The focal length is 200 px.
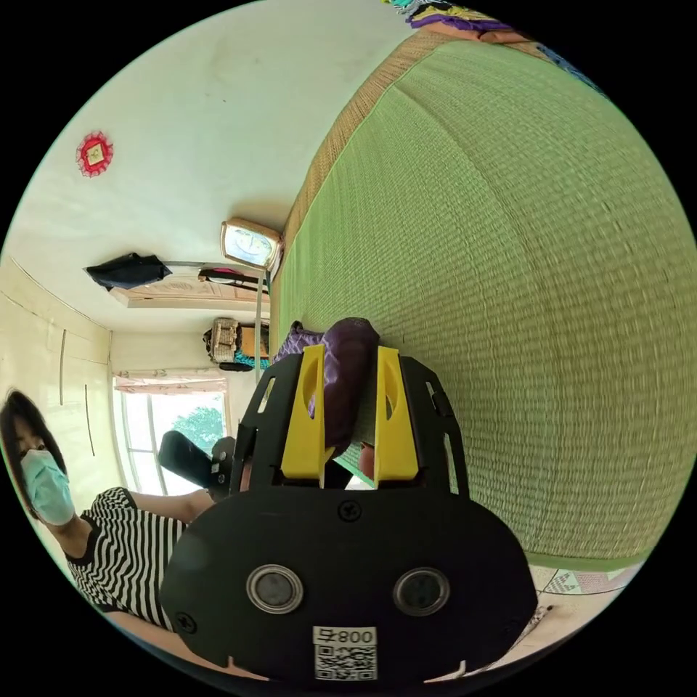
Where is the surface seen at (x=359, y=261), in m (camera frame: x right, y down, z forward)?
(0.013, -0.136, 0.271)

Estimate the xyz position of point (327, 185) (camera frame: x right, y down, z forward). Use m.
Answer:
(-0.057, -0.419, 0.391)

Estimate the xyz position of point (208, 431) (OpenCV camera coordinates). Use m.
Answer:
(-1.905, 0.986, 2.233)

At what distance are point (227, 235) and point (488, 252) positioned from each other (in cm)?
105.8

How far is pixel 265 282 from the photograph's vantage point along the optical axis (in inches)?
43.55

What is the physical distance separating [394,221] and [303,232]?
1.472ft

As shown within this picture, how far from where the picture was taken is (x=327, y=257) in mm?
375

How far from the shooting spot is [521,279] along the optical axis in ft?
0.318

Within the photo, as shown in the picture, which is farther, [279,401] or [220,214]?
[220,214]

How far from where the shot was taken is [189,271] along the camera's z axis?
102.6 cm

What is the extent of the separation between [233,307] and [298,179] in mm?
1452

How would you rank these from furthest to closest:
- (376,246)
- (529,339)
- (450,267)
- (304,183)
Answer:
(304,183) → (376,246) → (450,267) → (529,339)

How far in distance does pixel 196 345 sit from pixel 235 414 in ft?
3.357

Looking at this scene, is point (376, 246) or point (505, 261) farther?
point (376, 246)

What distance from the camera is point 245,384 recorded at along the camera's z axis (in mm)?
2422

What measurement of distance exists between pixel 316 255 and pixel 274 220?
23.25 inches

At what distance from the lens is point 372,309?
0.247 meters

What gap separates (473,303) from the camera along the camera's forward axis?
0.131 metres

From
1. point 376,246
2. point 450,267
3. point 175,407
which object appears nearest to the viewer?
point 450,267

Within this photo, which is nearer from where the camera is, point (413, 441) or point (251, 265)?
point (413, 441)

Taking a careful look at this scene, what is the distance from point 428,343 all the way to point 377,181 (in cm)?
24.7

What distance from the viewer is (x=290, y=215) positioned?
72.3 centimetres

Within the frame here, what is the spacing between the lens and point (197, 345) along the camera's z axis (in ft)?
6.996
